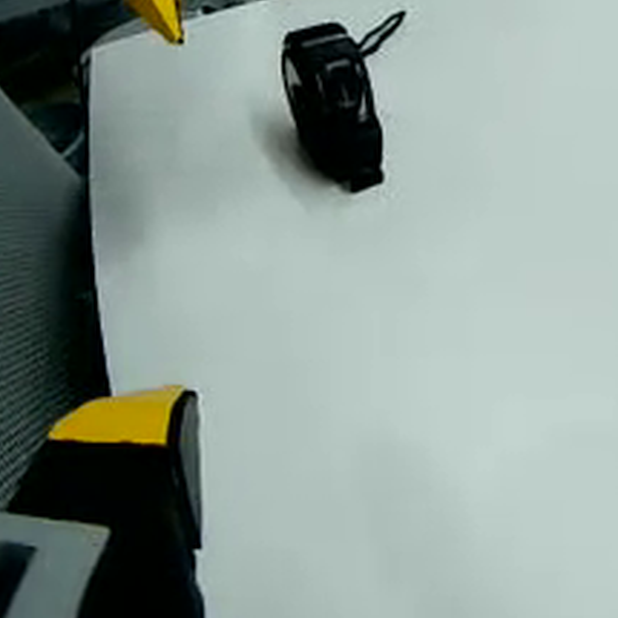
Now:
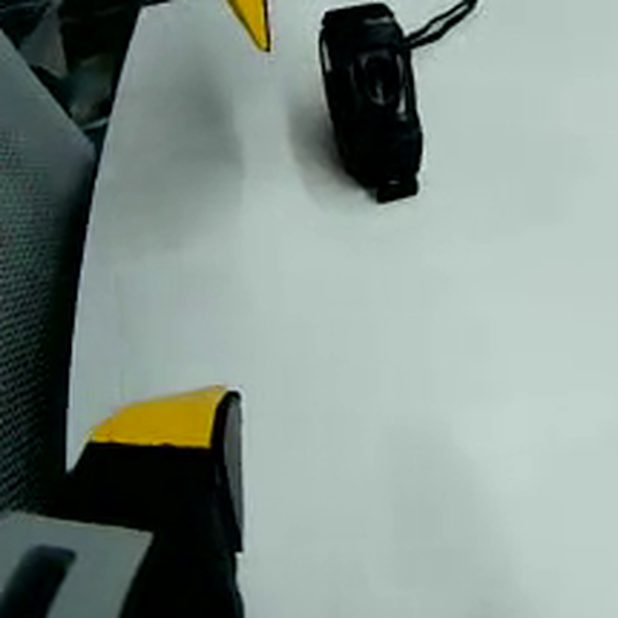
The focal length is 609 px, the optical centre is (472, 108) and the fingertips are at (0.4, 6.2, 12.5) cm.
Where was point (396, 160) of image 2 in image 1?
[363, 153]
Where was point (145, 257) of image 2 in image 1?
[135, 269]
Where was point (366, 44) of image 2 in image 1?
[330, 56]
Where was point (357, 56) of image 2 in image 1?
[323, 66]
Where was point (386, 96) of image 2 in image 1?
[350, 99]
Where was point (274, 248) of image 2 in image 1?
[254, 250]
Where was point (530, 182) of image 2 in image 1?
[478, 167]
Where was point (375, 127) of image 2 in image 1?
[342, 128]
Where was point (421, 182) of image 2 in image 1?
[385, 172]
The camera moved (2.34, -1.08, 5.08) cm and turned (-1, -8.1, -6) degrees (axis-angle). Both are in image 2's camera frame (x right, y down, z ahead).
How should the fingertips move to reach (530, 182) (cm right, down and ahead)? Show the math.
Same point in image 1: (478, 167)
Lens distortion: small
Without the rotation = (478, 167) rotated by (1, 8.1, 6) degrees = (559, 162)
Shift in x = 559 - 530 = 29 px
Pixels from centre = 559 - 472 = 87 px
Depth = (focal length × move right - pixels from centre × move ahead) / shift = (609 × 2.34 - 87 × 5.08) / 29 = (1425.06 - 441.96) / 29 = 983.1 / 29 = 33.9 cm
Right of the camera = (x - centre x) × depth / focal length = (530 - 472) × 33.9 / 609 = 3.2 cm
Down from the camera = (y - centre y) × depth / focal length = (182 - 108) × 33.9 / 609 = 4.1 cm
Offset = (right, down, depth) - fingertips = (3.2, 4.1, 33.9) - (0.4, 6.2, 12.5) = (2.8, -2.1, 21.4) cm
Between the fingers? no
